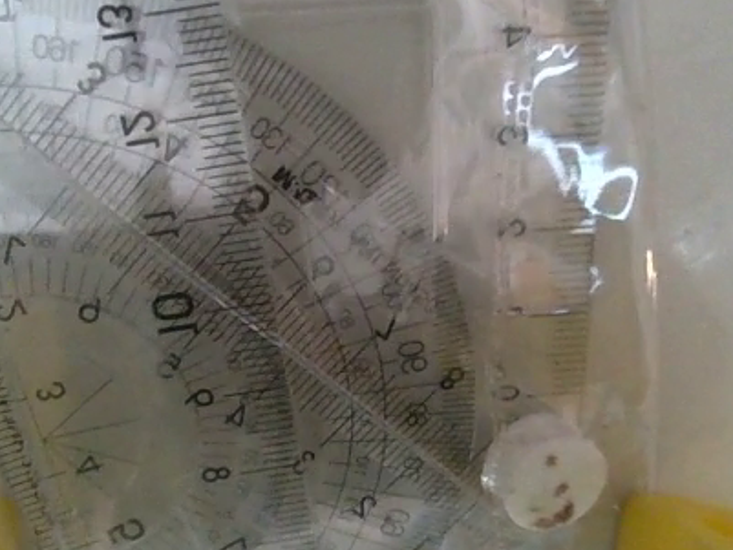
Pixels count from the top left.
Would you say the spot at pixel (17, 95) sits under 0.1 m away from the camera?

Yes.

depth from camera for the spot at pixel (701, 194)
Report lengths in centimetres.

Approximately 7.8 cm.

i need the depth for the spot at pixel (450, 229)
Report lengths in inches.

Close to 3.0 in.

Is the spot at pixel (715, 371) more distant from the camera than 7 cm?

Yes.

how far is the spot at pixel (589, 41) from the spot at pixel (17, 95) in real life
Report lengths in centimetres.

roughly 5.7 cm

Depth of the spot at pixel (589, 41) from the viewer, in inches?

Maybe 2.8 in.

